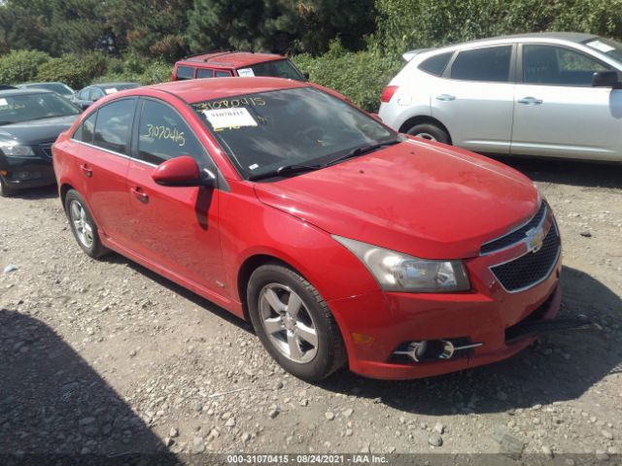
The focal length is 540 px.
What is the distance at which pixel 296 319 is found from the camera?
304 centimetres

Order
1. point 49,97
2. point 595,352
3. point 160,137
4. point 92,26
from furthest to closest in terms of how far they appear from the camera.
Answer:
1. point 92,26
2. point 49,97
3. point 160,137
4. point 595,352

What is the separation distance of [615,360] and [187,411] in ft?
8.16

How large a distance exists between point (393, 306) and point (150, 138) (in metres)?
2.34

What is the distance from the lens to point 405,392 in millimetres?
3039

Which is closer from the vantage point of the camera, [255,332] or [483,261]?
[483,261]

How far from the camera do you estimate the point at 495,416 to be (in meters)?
2.80

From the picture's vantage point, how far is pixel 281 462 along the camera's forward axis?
2.68 m

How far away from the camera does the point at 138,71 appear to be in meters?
29.4

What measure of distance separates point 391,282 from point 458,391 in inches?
33.4

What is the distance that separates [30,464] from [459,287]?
237cm

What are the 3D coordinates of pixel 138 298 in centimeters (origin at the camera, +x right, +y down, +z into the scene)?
(-141, 53, 441)

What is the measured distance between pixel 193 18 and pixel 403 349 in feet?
74.6

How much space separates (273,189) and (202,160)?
0.62 meters

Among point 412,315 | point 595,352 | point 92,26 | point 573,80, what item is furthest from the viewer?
point 92,26

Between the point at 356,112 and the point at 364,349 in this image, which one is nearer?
the point at 364,349

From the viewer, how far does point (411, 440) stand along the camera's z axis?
2.71 meters

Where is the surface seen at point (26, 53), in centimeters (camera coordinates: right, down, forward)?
(-1877, -1184, 3572)

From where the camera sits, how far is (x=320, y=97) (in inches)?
168

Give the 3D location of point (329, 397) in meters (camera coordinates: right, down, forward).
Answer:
(0.11, 0.93, 3.07)

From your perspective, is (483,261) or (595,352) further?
(595,352)

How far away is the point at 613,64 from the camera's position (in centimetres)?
559

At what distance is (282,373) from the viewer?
331 cm
